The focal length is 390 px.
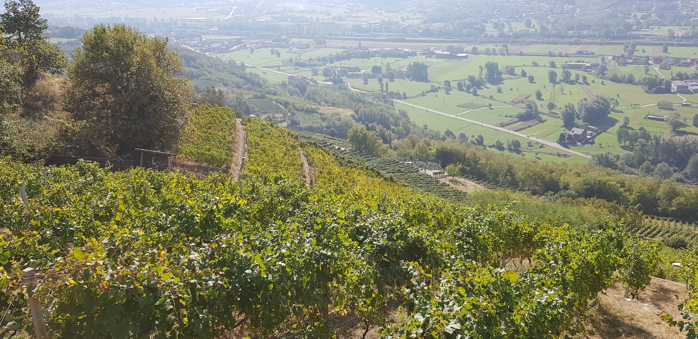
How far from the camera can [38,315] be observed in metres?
4.85

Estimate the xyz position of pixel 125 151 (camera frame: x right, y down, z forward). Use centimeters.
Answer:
(-1341, -107, 2350)

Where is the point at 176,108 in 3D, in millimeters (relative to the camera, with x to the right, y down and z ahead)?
(-10931, -3839, 24797)

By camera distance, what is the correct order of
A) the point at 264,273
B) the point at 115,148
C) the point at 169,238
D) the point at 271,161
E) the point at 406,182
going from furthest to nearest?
the point at 406,182, the point at 271,161, the point at 115,148, the point at 169,238, the point at 264,273

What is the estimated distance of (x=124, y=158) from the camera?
75.9 feet

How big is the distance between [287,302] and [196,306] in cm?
142

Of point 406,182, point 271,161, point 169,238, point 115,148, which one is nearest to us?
point 169,238

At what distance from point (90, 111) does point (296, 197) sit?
18.7m

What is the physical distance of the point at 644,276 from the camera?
12570 millimetres

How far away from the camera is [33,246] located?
19.8 ft

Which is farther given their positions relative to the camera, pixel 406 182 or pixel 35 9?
pixel 406 182

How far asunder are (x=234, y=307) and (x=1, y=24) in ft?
114

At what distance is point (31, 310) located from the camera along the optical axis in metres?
4.79

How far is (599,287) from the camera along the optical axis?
10055mm

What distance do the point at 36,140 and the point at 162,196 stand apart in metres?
15.1

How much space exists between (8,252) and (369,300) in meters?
5.50

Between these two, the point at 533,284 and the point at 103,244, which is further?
the point at 533,284

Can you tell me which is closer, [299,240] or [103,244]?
[103,244]

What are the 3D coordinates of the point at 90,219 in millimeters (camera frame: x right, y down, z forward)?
(-5692, 1097, 8641)

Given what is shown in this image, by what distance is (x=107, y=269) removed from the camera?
5.09m

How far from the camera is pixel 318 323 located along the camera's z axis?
6902mm

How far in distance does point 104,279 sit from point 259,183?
31.7 ft

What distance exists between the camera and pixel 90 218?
8.66 meters
